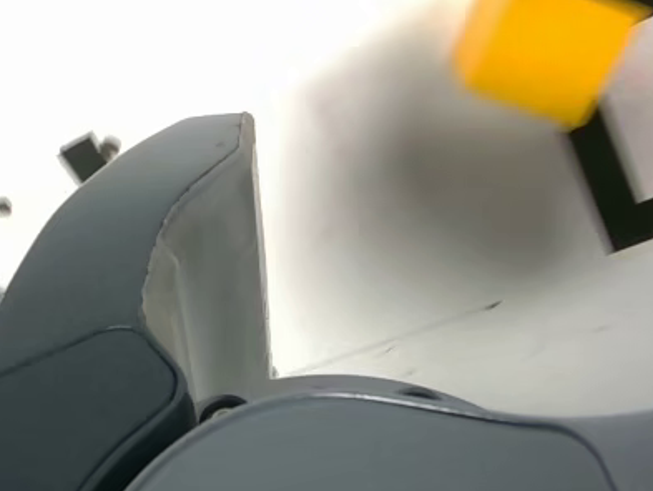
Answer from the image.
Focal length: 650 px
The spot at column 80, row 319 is 19.2 cm above the work surface.
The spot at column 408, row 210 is 0.0 cm above the work surface.
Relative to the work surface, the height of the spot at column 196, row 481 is 21.2 cm.
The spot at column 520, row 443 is 20.7 cm above the work surface.
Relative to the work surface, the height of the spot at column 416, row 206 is 0.0 cm.
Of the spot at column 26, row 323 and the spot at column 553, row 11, the spot at column 553, row 11 is lower.
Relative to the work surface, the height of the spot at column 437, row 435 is 20.7 cm.
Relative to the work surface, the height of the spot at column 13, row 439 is 20.7 cm.
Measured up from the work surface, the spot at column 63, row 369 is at 19.8 cm.
